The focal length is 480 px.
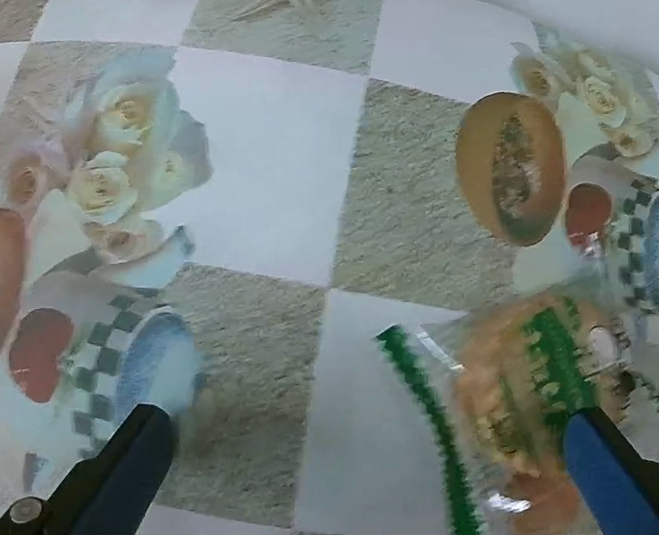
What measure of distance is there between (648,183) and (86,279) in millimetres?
188

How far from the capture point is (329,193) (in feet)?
0.43

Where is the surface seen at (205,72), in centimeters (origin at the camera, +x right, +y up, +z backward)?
(-3.9, 6.0, -13.4)

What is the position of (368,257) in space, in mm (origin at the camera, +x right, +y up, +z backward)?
(11, 3, -129)

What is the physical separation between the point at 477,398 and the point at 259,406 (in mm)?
57

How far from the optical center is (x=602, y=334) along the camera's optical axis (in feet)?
0.41

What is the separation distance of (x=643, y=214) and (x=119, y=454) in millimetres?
174

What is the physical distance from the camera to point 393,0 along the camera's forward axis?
14.9 cm

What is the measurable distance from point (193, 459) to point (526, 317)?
3.76 inches

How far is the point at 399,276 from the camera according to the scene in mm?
128

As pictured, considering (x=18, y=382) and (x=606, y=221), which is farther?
(x=606, y=221)

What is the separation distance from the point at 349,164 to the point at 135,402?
0.09 meters

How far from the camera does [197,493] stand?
0.356ft

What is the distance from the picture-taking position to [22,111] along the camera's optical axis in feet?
0.41

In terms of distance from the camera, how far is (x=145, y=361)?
0.380 feet

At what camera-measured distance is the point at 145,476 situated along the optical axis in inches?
3.72

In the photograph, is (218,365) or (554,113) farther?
(554,113)

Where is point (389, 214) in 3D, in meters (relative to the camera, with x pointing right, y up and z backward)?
(0.017, 0.015, -0.131)

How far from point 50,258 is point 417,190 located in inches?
4.22

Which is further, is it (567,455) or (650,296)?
(650,296)

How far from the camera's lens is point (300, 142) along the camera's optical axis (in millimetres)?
133
